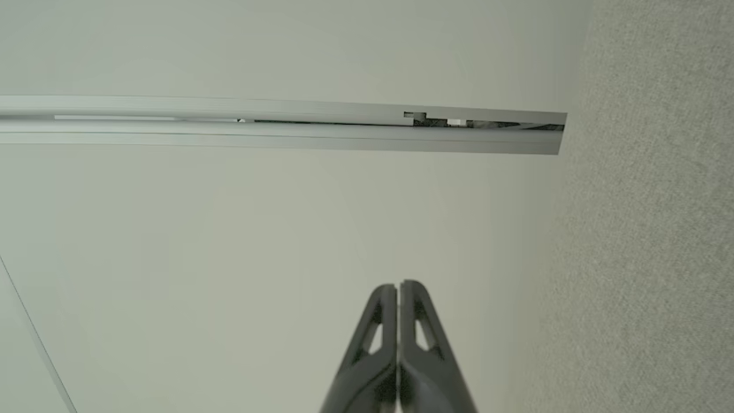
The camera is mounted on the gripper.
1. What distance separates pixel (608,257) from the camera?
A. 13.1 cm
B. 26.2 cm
B
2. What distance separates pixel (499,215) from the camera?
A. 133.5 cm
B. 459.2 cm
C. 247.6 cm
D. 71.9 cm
D
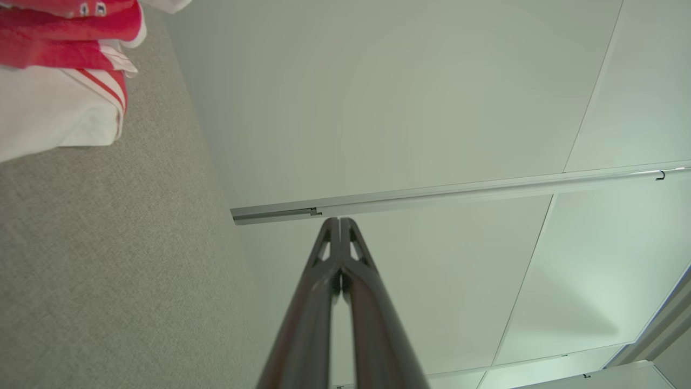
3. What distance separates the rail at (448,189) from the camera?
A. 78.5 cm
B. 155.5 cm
A
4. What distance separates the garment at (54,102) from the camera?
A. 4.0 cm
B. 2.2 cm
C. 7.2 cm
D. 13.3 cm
D
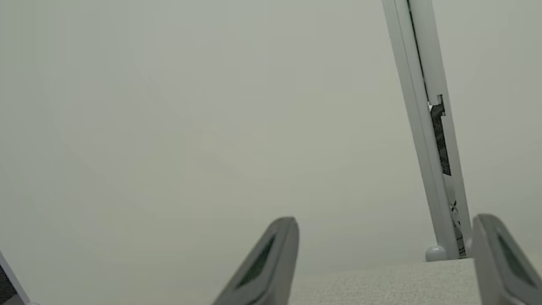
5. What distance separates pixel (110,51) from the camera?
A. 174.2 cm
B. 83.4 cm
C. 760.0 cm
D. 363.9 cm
B
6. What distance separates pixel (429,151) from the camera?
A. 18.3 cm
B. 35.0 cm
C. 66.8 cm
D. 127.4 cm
C
